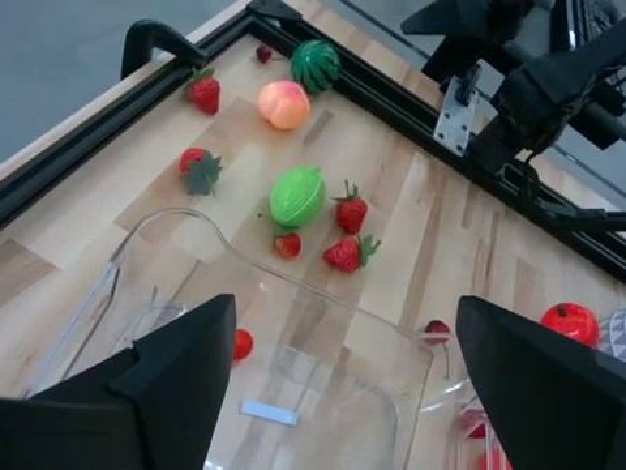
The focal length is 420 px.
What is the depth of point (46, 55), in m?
1.462
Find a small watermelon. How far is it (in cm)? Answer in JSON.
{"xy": [316, 63], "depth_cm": 50.4}
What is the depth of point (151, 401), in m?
0.061
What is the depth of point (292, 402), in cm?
32.8
